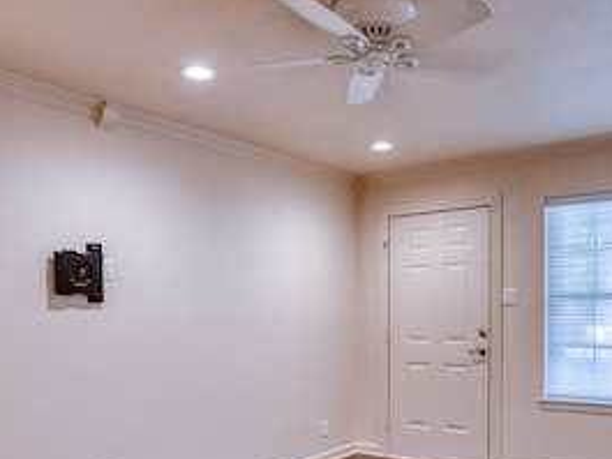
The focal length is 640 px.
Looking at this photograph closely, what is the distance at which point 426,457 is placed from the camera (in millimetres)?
4962

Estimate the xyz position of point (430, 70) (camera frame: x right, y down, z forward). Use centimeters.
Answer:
(62, -76, 314)

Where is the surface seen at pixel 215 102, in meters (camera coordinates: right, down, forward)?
(-0.48, -0.69, 3.75)

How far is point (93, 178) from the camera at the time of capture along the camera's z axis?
3717 millimetres

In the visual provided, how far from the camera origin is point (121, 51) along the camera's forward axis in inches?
121

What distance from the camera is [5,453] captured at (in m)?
3.15

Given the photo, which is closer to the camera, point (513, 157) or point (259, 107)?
point (259, 107)

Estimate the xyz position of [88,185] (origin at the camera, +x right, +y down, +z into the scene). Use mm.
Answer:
(-1175, -219, 3688)

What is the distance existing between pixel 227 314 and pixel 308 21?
7.85ft

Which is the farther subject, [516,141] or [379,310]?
[379,310]

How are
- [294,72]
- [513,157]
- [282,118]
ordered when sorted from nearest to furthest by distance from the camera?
[294,72] → [282,118] → [513,157]

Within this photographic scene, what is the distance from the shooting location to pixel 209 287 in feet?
14.0

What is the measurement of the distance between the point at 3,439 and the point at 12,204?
116cm

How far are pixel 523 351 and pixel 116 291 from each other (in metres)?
2.87

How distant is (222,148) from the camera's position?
14.7 ft

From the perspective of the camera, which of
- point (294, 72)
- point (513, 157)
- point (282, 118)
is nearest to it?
point (294, 72)

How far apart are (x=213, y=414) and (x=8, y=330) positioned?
1.45 metres

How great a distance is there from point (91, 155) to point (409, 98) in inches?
70.6

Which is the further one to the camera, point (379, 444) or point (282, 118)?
point (379, 444)

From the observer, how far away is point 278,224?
484cm

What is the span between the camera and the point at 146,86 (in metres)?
3.52

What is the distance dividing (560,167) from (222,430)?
302 cm

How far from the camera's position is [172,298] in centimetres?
403
